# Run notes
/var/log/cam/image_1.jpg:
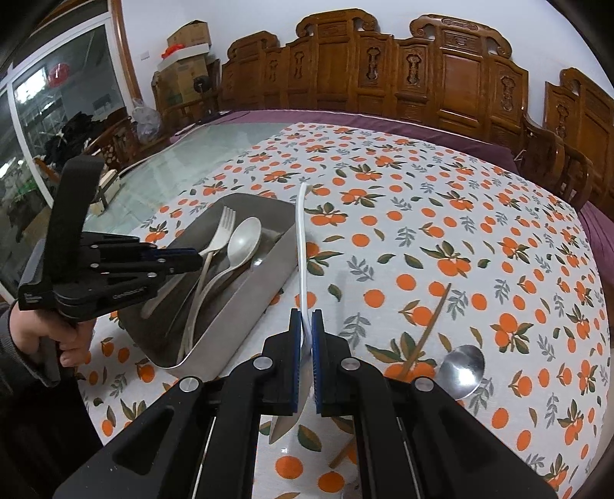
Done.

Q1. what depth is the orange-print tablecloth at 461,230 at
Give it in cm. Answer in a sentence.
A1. I'd say 27cm.

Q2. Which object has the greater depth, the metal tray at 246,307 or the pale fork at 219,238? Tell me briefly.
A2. Looks like the pale fork.

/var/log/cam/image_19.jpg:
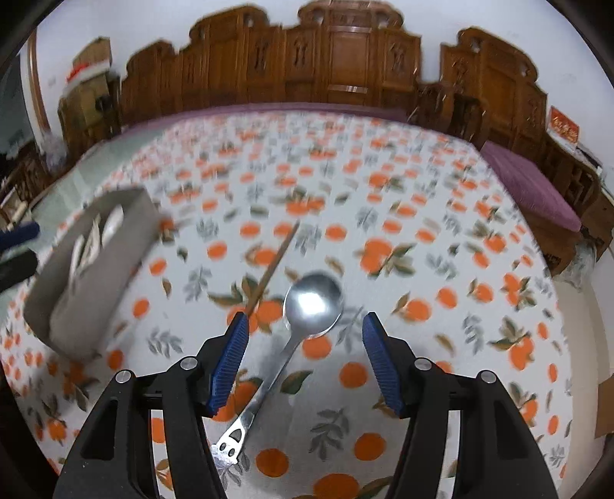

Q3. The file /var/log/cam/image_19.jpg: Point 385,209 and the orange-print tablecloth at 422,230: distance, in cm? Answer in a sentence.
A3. That's roughly 5cm.

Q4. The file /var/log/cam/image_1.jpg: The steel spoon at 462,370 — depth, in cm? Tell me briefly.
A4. Approximately 14cm.

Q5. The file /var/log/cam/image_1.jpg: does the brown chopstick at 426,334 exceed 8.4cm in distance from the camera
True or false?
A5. True

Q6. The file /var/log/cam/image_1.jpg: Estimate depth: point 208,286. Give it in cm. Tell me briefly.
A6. Roughly 24cm.

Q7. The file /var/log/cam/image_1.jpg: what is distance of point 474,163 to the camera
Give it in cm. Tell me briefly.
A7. Looks like 40cm.

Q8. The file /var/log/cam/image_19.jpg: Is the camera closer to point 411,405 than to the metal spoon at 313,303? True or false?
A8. True

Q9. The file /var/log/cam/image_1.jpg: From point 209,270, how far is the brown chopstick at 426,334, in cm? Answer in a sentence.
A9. It's about 25cm.

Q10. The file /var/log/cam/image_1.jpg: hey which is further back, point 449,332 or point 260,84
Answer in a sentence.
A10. Point 260,84 is more distant.

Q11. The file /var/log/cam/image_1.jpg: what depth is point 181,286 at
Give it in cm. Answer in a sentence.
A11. It's 26cm away.

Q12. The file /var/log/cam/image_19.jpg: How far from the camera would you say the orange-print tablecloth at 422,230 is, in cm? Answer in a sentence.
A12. The depth is 24cm.

